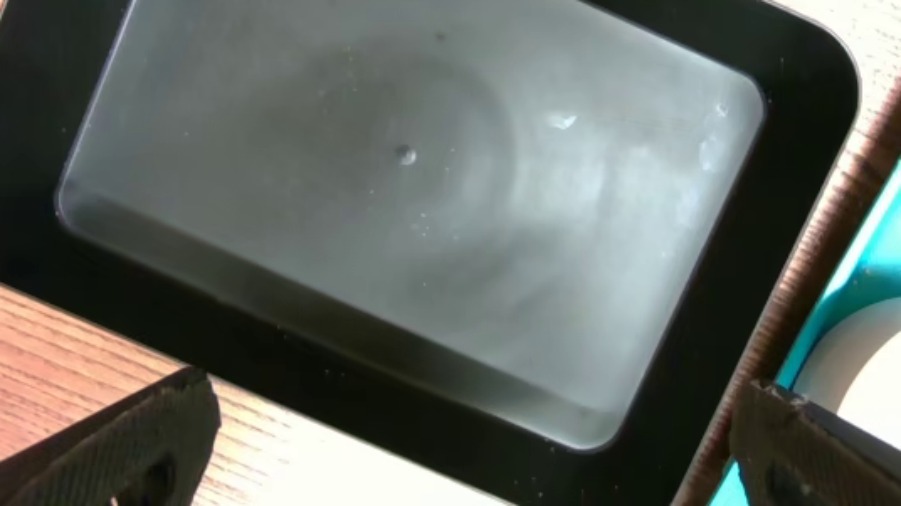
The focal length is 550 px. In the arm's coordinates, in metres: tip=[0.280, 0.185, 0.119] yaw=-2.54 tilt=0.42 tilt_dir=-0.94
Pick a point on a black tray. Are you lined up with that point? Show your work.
Black tray: at (9, 237)
Spot straight below the gripper: (477, 276)
Offset right in the picture ≈ -0.174 m
Offset up in the picture ≈ 0.017 m
Picture right, in the arm's axes = (cos(yaw), sin(yaw)) = (cos(-2.54), sin(-2.54)) = (-0.824, -0.566)
Picture up, in the arm's axes = (-sin(yaw), cos(yaw)) = (0.566, -0.824)
Move = offset right × picture right + offset up × picture up = -0.174 × (-0.824, -0.566) + 0.017 × (0.566, -0.824) = (0.153, 0.084) m
Goal = tip + move = (0.280, 0.185) + (0.153, 0.084) = (0.433, 0.269) m
Length of the move = √(0.153² + 0.084²) = 0.175 m
Lined up (within 0.02 m)? 0.175 ≥ 0.02, so no
